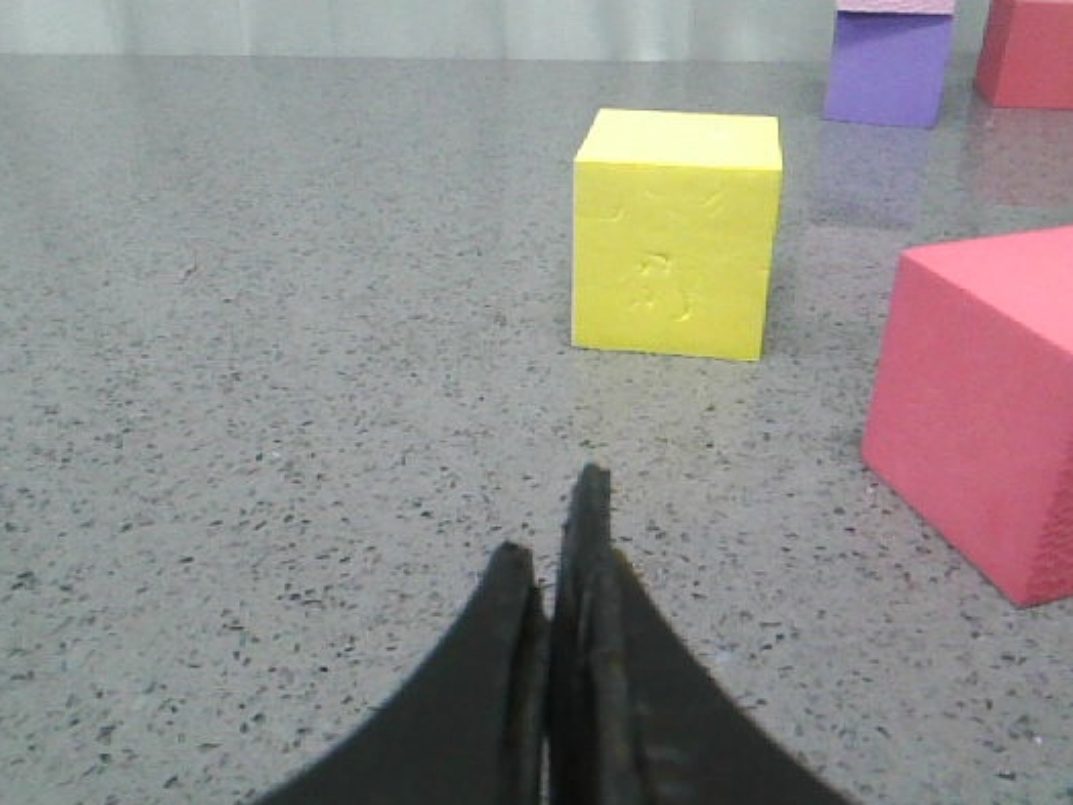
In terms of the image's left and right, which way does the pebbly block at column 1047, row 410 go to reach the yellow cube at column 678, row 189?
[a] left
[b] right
a

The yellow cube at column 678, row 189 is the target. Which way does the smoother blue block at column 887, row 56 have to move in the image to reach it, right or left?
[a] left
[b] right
a

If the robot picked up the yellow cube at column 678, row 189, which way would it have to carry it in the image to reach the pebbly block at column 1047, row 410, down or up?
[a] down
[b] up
a

